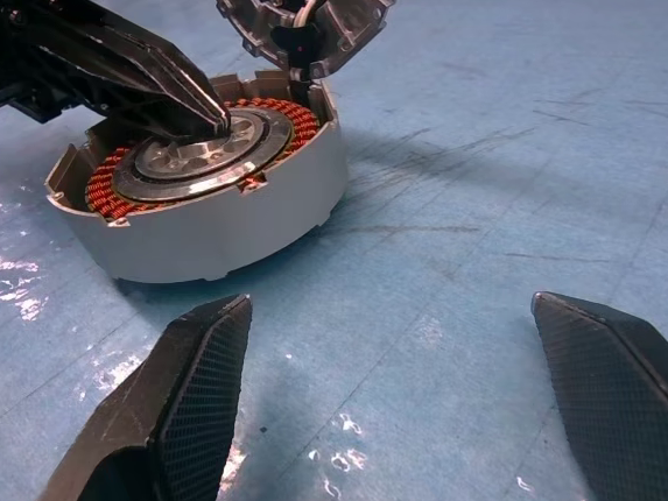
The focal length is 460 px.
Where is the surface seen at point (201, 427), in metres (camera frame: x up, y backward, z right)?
(-0.028, -0.072, -0.021)

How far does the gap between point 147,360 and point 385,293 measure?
0.072 metres

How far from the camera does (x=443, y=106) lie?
204mm

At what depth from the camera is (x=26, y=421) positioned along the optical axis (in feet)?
0.397

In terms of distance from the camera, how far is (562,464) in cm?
8.8

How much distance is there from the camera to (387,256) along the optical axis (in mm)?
140

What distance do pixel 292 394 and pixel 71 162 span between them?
0.353ft

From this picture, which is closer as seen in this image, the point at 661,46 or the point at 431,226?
the point at 431,226

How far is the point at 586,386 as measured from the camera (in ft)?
0.281

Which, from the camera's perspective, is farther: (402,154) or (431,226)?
(402,154)

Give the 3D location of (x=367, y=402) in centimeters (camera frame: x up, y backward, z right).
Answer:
(-3.5, -10.6, 0.8)

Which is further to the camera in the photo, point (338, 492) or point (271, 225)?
point (271, 225)

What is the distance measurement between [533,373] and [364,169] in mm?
101

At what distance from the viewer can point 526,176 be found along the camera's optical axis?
0.513ft

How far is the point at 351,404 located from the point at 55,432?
76 millimetres

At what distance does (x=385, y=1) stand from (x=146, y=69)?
0.247ft

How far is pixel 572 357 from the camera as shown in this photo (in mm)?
91

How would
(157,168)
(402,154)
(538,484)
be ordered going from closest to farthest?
(538,484) < (157,168) < (402,154)

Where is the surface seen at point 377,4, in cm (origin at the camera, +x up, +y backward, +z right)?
(7.2, -13.4, 1.3)

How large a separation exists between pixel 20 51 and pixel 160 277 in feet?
0.300

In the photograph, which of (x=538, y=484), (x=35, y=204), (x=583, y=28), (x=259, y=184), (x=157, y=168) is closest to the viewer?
(x=538, y=484)

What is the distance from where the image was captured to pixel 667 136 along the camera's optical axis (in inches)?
6.23

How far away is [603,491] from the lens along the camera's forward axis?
0.077 m
